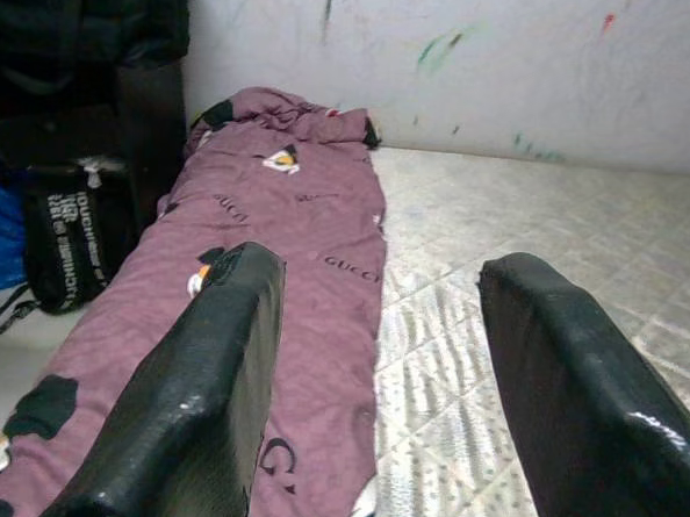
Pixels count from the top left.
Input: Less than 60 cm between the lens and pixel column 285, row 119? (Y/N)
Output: N
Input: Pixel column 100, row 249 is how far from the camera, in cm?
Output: About 119.6 cm
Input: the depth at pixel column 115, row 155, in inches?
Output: About 42.8 in
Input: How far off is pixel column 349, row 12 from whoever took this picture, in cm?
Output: About 122.8 cm
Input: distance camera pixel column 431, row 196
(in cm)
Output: About 112.2 cm
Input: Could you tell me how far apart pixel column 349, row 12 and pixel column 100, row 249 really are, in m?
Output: About 0.890 m
